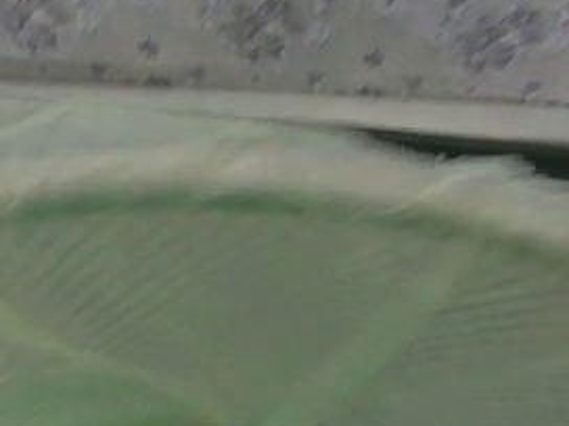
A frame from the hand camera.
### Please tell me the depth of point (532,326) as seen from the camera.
108 mm

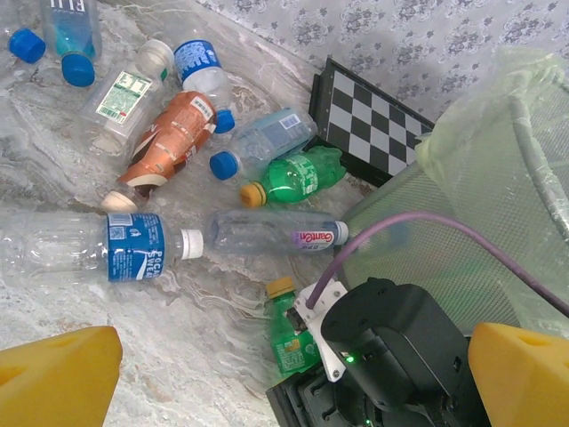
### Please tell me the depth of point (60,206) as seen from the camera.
345 mm

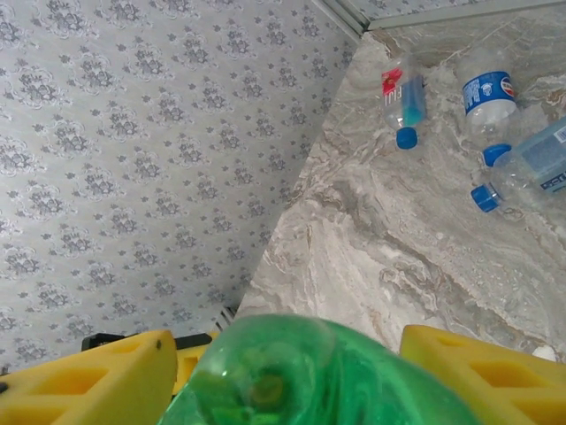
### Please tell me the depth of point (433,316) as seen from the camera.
458 mm

